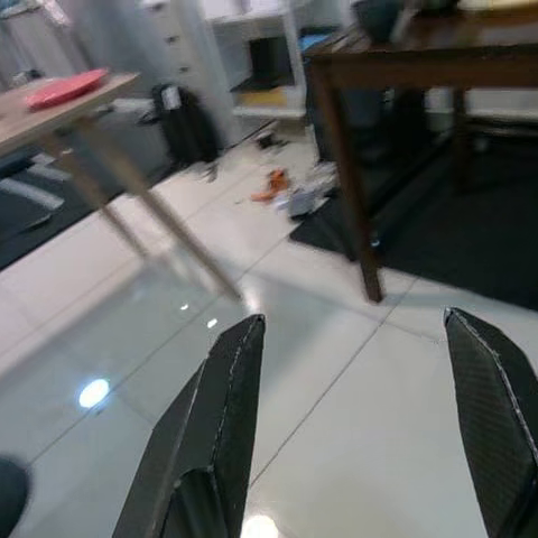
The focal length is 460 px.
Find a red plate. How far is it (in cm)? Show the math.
Pixel: (64, 89)
Edges: (25, 101), (106, 77)
Size in pixels = √((106 - 25)² + (101 - 77)²) = 84 px
True size ≈ 18.8 cm
Depth = focal length · true size / size in pixels = 460 · 18.8 / 84 = 103.0 cm
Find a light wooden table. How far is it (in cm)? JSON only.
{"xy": [39, 113], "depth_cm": 92.9}
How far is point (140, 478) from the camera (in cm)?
6.9
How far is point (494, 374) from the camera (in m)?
0.080
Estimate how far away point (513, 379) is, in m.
0.075
